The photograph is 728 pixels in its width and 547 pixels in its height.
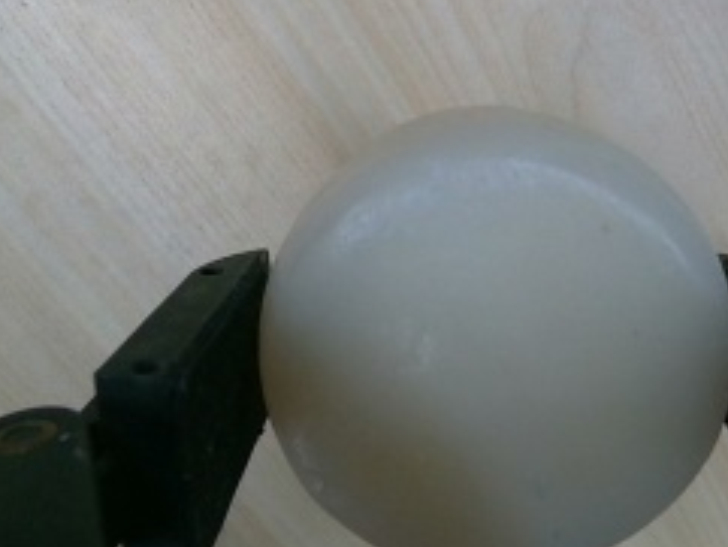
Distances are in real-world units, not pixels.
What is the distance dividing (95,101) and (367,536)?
0.123 metres

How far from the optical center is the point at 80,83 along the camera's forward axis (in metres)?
0.158

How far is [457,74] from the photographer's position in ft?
0.515

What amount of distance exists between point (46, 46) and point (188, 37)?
0.032 m

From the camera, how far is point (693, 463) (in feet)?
0.256

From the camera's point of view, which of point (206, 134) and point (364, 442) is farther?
point (206, 134)

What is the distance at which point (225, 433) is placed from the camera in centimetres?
7.9

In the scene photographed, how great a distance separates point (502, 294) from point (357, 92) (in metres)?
0.099

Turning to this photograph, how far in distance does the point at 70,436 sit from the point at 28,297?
0.119m

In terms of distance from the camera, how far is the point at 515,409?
7.5 centimetres

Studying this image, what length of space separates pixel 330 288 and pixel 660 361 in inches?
1.54

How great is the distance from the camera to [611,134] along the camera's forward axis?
16.1cm

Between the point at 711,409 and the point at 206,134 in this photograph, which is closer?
the point at 711,409

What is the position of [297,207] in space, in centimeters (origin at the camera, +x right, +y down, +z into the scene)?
(-1.6, -1.7, 16.7)

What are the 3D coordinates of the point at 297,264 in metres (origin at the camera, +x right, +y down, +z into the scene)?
(-0.008, -0.001, 0.079)

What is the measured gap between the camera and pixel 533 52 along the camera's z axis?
6.11 inches

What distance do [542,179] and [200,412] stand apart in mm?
44

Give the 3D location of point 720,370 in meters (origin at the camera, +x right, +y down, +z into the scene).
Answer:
(0.043, 0.012, 0.076)

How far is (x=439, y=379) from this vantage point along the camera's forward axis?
7.5 centimetres

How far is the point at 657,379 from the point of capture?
74mm

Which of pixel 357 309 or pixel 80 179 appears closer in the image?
pixel 357 309
